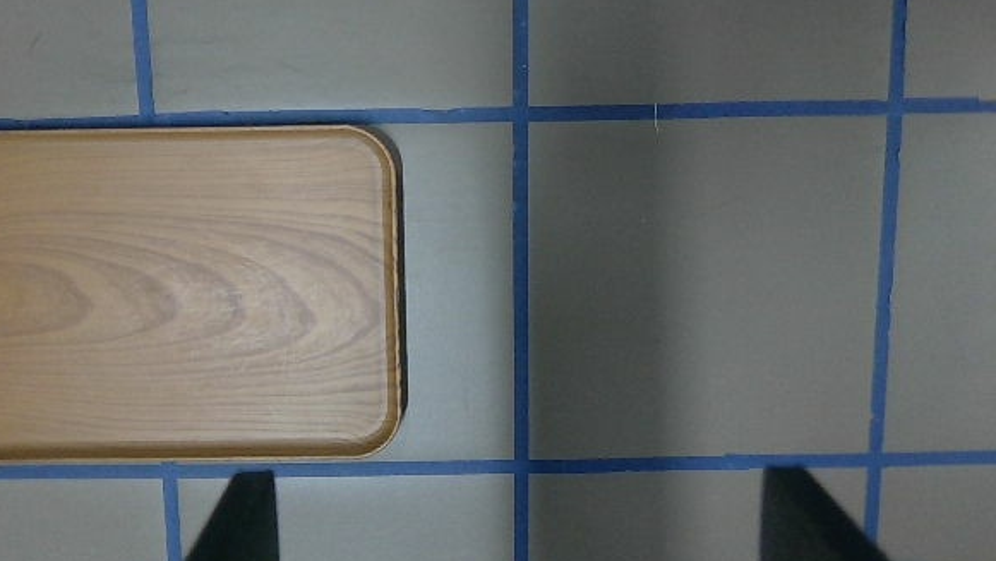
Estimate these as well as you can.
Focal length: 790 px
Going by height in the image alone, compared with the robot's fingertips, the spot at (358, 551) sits lower.
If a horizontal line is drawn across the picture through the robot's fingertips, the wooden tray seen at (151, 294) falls above it.
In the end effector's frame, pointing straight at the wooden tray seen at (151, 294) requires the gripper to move down.
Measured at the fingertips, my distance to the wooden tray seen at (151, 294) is 42.5 centimetres.
